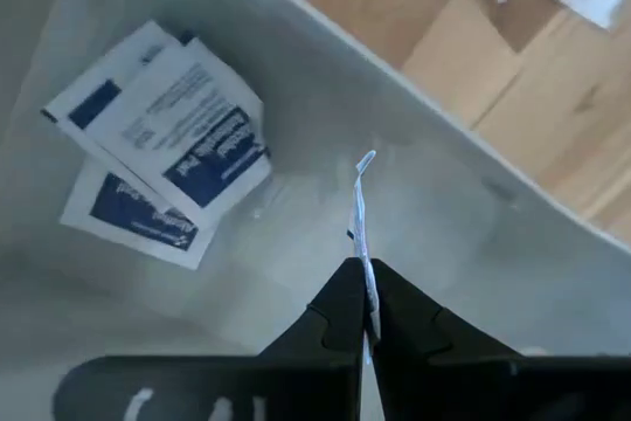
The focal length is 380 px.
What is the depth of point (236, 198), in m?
0.145
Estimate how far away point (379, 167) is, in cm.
15.1
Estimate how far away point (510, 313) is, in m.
0.200
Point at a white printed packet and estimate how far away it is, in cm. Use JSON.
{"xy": [174, 129], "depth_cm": 12.7}
